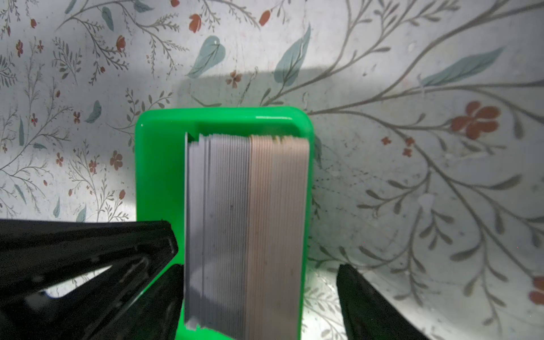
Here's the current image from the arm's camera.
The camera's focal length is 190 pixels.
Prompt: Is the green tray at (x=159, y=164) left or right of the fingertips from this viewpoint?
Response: left

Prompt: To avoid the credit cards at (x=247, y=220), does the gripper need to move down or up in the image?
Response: down

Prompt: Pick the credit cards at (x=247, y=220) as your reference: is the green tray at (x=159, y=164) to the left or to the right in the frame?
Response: left

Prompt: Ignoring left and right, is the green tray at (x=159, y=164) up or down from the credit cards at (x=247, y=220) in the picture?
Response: up

